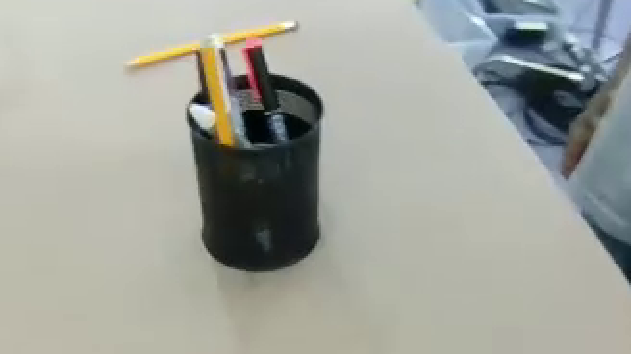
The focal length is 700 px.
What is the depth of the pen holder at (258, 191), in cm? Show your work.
True size ≈ 11.0 cm
Opposite edges: (254, 97), (254, 270)
Size in the image = 270 - 97 = 173 px
Depth = focal length × true size / size in the image = 700 × 11.0 / 173 = 44.5 cm
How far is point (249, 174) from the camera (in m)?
0.395
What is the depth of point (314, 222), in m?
0.447
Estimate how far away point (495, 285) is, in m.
0.438
